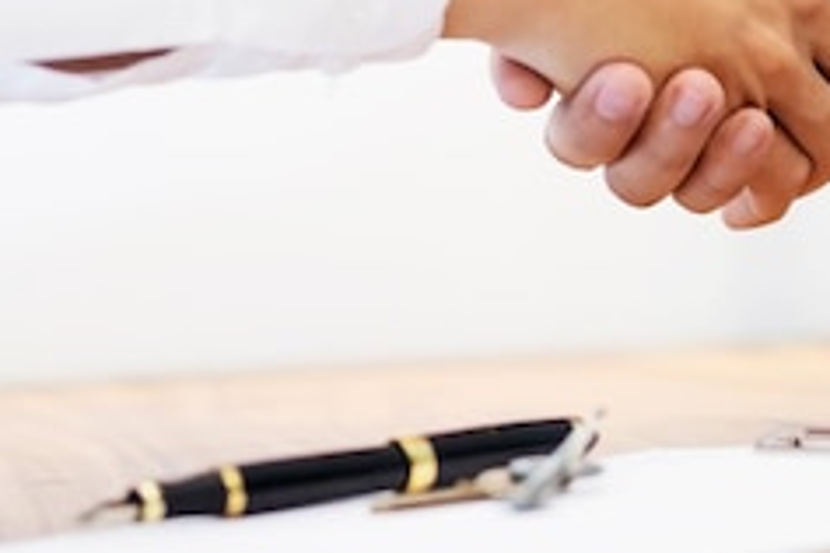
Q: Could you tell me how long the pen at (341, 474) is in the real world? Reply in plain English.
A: At its longest, the pen at (341, 474) measures roughly 0.129 m.
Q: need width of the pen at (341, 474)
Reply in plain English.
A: A grasp on the pen at (341, 474) requires a jaw opening of about 0.012 m.
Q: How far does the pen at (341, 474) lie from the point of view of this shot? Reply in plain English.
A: Seen from the camera, the pen at (341, 474) lies at a depth of 0.863 m.
